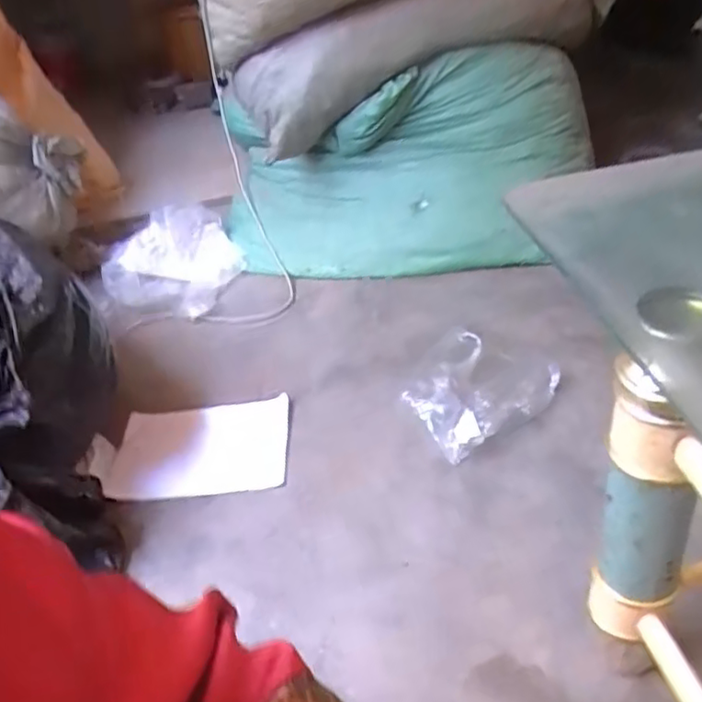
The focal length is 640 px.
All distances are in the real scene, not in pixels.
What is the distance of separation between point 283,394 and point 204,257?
0.54 meters

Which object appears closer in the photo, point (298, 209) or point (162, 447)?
point (162, 447)

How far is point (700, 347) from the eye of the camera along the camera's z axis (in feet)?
1.38

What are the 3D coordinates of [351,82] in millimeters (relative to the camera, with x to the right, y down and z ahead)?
(1, -545, 1290)

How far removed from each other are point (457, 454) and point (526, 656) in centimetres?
30.5

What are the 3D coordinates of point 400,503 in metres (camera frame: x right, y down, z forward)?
(0.070, 0.215, 0.900)

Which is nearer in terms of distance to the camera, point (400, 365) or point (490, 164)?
point (400, 365)

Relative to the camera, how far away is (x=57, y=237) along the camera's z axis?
1.63m

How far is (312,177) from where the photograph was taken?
1.46 meters

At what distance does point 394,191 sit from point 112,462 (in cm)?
83.0

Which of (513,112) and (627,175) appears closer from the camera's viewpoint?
(627,175)

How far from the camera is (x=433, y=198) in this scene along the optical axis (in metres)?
1.40

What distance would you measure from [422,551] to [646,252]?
480 mm

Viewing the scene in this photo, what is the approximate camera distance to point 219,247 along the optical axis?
151.9 cm

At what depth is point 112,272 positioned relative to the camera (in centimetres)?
149.7

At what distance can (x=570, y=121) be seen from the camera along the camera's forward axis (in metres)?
1.34

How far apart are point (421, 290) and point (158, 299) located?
24.34 inches

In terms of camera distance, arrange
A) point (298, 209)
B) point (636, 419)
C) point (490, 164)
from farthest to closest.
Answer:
point (298, 209)
point (490, 164)
point (636, 419)

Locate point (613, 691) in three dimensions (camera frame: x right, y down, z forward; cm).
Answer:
(27.7, 35.9, 67.1)

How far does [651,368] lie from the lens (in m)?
0.46

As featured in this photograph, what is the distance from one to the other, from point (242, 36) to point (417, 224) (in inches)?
20.14

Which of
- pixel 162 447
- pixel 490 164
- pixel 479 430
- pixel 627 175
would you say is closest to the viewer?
pixel 627 175

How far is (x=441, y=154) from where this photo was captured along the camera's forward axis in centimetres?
140.4
